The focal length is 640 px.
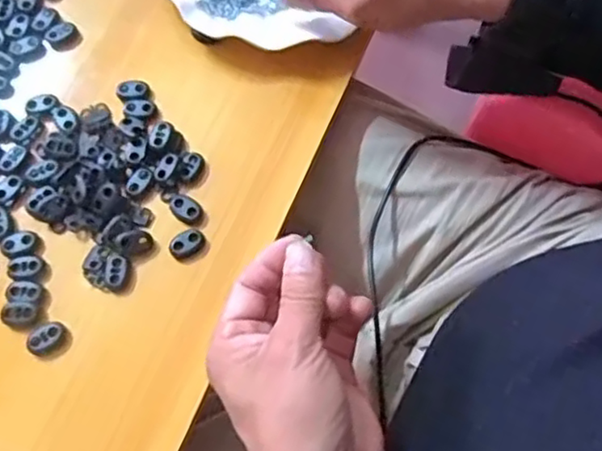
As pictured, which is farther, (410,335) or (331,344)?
(410,335)

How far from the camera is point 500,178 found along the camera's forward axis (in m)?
0.46

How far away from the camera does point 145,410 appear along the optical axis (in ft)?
1.28

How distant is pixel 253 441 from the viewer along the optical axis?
11.77 inches

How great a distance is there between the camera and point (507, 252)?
0.44 meters

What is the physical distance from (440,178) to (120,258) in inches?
8.77

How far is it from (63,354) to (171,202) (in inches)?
4.24

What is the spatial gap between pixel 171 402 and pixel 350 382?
0.383ft

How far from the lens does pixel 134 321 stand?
408 mm

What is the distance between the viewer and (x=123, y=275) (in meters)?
0.39

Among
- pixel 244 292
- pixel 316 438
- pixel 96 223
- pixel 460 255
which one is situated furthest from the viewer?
pixel 460 255

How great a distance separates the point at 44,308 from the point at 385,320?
0.21 m

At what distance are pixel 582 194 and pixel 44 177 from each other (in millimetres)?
373

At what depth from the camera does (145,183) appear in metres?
0.41

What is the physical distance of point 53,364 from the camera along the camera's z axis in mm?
378

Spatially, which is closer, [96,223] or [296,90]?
[96,223]

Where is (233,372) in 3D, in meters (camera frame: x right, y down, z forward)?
(-0.032, 0.071, 0.315)

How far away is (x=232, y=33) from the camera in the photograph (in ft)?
1.40

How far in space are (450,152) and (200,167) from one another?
18.3 cm

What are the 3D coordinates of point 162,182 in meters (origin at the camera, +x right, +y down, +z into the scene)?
(-0.087, -0.027, 0.411)

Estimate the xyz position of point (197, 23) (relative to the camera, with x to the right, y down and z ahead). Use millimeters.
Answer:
(-69, -137, 434)

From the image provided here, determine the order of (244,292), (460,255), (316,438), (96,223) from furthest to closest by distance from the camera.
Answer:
(460,255) → (96,223) → (244,292) → (316,438)
